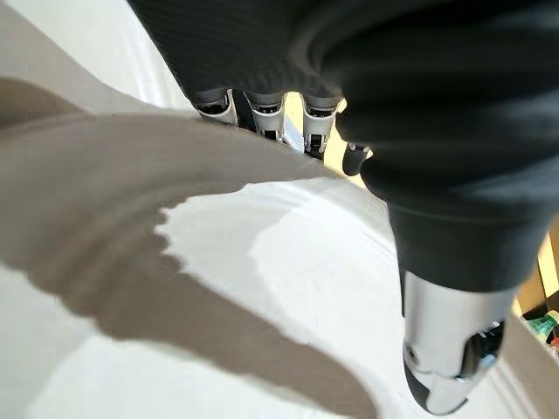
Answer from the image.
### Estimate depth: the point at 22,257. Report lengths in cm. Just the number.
13.8

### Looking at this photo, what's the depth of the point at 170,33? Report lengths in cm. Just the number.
6.7

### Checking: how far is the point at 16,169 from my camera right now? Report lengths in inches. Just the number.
5.5

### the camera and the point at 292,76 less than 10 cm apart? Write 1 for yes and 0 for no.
1

